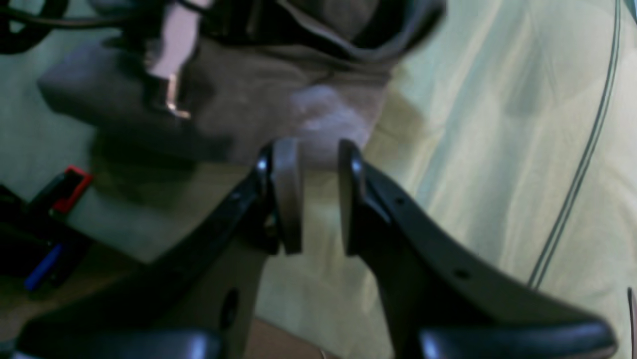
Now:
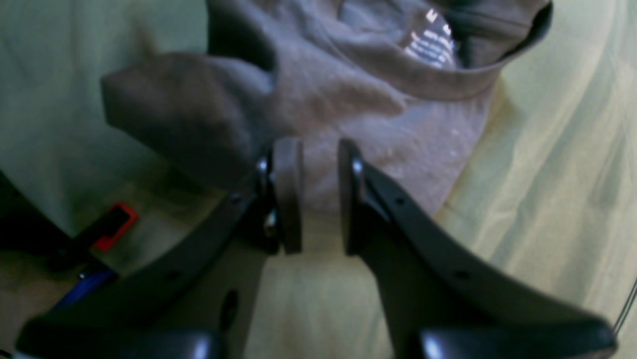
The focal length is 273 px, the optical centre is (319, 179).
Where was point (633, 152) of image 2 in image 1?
[541, 65]
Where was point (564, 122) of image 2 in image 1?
[478, 46]
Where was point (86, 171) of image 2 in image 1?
[33, 141]
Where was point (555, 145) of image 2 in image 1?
[472, 67]
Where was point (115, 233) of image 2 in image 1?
[71, 195]
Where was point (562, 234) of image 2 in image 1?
[486, 142]
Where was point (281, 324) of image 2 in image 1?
hidden
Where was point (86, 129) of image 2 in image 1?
[27, 102]
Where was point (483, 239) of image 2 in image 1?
[417, 156]
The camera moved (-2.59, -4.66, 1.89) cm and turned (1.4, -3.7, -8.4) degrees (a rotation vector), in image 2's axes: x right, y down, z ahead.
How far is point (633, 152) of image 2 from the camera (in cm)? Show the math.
Same point in image 1: (541, 65)
Lens distortion: too large to triangulate
Depth by eye: about 23.0 cm
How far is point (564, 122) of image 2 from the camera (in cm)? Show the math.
Same point in image 1: (478, 46)
Lens distortion: small
Without the rotation = (478, 46) rotated by (-1.4, 3.7, 8.4) degrees = (519, 75)
Shift in y = 75 - 122 = -47 px
Pixels from centre = 75 - 179 = -104 px
Depth = (focal length * move down - pixels from centre * move ahead) / shift = (273 * (-4.66) - (-104) * 1.89) / (-47) = (-1272.18 - (-196.56)) / (-47) = -1075.62 / (-47) = 22.9 cm
